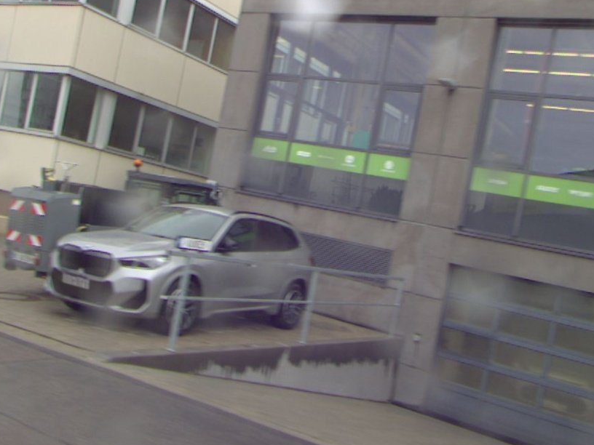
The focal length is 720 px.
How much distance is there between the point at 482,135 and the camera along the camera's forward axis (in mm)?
12333

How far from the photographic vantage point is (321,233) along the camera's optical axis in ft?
44.4

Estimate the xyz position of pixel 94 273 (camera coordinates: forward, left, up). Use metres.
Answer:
(8.30, 2.33, -0.58)

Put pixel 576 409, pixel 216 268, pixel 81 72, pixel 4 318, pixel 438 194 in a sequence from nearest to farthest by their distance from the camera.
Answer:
pixel 4 318, pixel 216 268, pixel 576 409, pixel 438 194, pixel 81 72

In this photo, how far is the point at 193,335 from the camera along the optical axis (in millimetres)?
9044

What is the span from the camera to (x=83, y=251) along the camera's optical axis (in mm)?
8470

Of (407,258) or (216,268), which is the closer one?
(216,268)

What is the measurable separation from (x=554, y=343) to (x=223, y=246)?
18.3 ft

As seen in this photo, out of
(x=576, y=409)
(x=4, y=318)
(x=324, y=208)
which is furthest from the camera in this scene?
(x=324, y=208)

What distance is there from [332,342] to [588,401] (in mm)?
4673

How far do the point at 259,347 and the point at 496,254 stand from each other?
4918 mm

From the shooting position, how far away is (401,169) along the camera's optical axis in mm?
13090

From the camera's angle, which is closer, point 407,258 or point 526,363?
point 526,363

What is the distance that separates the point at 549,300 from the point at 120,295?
22.5 ft

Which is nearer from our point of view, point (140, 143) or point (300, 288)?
point (300, 288)

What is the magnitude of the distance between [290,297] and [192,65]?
1226cm

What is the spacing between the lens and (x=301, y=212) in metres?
13.8

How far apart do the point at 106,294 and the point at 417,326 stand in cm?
597

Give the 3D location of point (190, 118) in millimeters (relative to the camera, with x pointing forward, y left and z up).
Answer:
(21735, 3216, 3018)

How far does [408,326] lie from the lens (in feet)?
40.9

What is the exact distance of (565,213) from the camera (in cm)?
1153

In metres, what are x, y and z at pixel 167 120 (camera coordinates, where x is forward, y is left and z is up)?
(24.60, 4.43, 3.35)

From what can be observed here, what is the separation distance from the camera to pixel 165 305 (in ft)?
27.6
